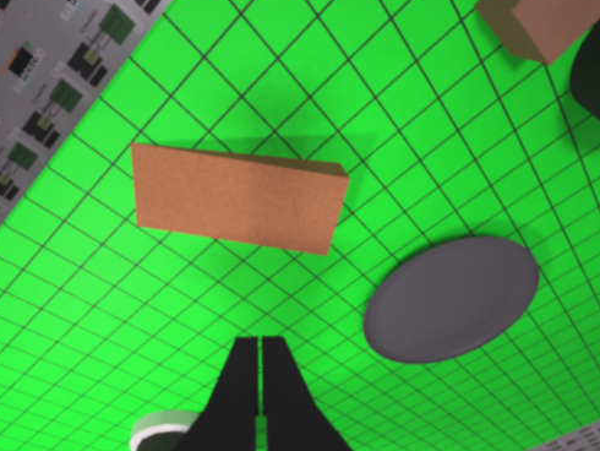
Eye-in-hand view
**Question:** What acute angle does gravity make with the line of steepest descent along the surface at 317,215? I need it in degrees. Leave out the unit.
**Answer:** 80

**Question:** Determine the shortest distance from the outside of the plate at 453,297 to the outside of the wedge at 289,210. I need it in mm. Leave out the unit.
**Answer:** 69

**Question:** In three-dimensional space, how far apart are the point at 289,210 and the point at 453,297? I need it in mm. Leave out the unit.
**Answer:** 196

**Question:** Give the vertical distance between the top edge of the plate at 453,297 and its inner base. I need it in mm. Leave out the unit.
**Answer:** 9

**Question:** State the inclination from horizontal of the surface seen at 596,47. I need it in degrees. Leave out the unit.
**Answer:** 79

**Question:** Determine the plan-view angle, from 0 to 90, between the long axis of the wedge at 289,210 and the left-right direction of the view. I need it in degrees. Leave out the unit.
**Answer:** 11

